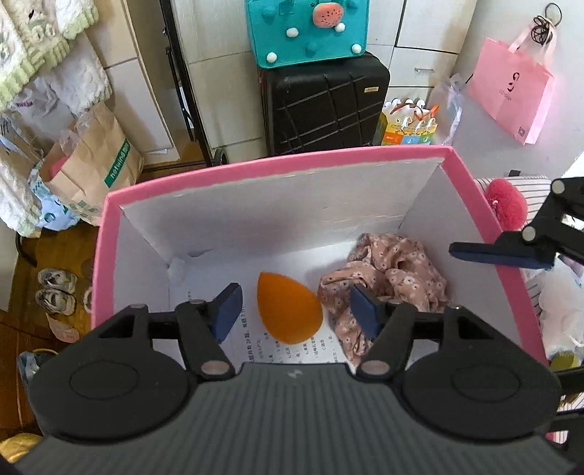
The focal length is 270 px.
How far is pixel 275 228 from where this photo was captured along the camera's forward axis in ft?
0.598

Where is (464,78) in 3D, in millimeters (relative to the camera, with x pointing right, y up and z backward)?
(692, 595, -827)

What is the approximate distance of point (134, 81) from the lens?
0.737 m

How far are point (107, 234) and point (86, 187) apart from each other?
2.429ft

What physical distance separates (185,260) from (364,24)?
0.683m

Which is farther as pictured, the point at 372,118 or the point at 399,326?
the point at 372,118

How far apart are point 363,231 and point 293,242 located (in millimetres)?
57

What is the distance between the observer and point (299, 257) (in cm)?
21.8

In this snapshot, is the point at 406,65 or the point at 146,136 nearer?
the point at 406,65

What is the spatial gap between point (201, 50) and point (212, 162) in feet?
1.508

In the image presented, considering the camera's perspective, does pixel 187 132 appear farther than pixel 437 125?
Yes

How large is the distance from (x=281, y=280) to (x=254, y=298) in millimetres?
26

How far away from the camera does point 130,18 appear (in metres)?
0.537

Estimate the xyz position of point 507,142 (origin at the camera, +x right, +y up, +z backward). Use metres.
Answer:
(0.767, 0.298, -0.720)

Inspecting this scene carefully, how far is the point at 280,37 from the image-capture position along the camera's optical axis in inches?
20.52

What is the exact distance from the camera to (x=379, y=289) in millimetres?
166

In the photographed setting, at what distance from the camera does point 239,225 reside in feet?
0.563

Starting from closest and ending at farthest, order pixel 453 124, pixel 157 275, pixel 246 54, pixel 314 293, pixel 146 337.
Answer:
1. pixel 146 337
2. pixel 157 275
3. pixel 314 293
4. pixel 246 54
5. pixel 453 124

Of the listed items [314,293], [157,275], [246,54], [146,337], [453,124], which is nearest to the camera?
[146,337]

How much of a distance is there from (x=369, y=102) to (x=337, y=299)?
0.695m

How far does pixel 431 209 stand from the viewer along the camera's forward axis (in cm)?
17.1

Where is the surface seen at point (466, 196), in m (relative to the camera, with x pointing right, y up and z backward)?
(0.103, 0.017, -0.139)

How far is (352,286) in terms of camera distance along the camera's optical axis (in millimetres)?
134
